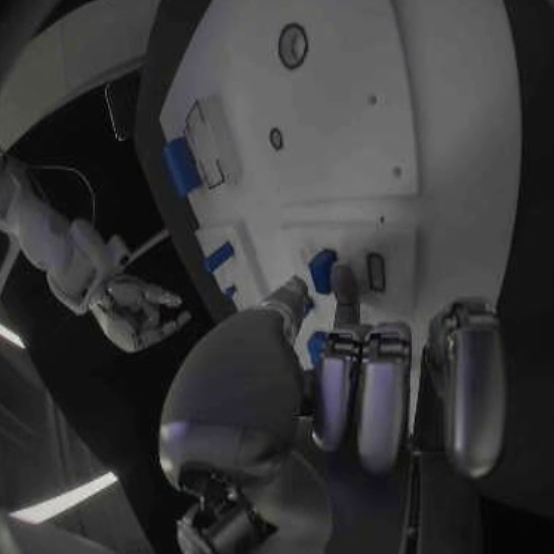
**Figure out the depth difference between the spot at (268, 286) and the closer spot at (299, 120)
Use a full sentence.**
Taking the spot at (299, 120) as the reference, the spot at (268, 286) is farther away by 13.3 cm.

**Figure out the depth difference between the spot at (430, 249) and the closer spot at (477, 224)
Use a full sentence.**
Taking the spot at (477, 224) as the reference, the spot at (430, 249) is farther away by 2.6 cm.

**How much distance lies between the spot at (430, 249) and the spot at (356, 113), point to point? Use a full sentence.**
Measured point to point, the spot at (430, 249) and the spot at (356, 113) are 7.2 cm apart.

**Estimate how far from the lens the spot at (356, 113) is. Use a full sentence.**
The distance from the camera to the spot at (356, 113) comes out to 8.6 cm.

